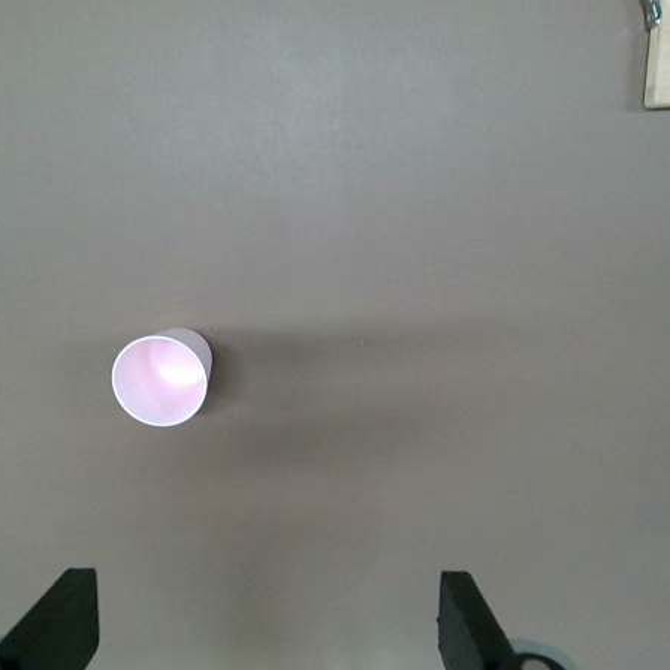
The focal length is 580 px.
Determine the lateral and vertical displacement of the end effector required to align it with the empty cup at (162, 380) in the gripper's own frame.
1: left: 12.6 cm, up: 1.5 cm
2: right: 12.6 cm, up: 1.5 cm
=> 1
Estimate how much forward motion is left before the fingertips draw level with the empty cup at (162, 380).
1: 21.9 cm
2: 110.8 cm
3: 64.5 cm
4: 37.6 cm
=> 4
